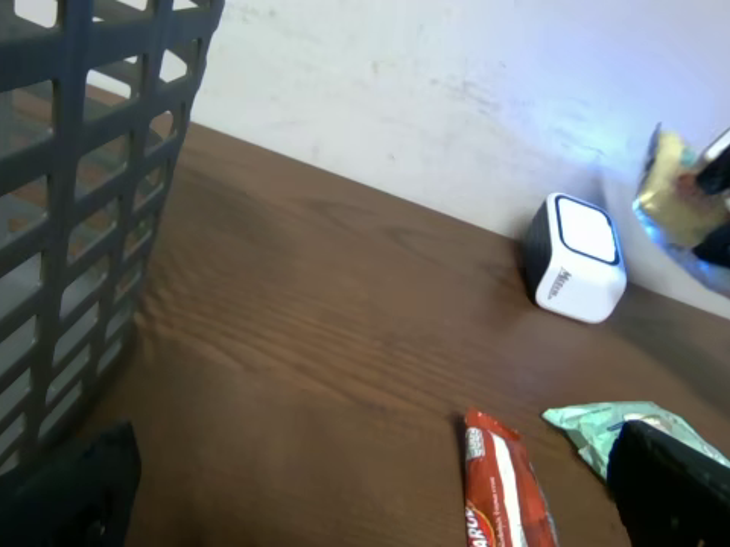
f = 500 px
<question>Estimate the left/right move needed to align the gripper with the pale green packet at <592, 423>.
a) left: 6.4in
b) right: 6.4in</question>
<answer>b</answer>
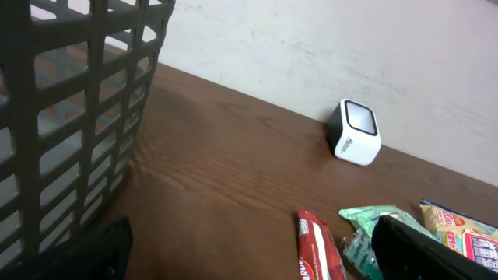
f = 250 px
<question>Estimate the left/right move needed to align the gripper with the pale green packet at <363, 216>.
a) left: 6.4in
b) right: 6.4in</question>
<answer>b</answer>
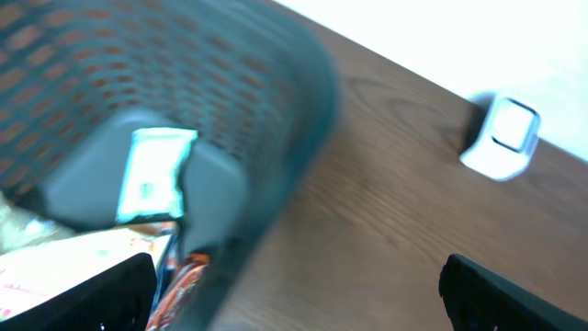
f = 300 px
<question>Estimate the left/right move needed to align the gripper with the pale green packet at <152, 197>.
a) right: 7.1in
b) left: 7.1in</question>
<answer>b</answer>
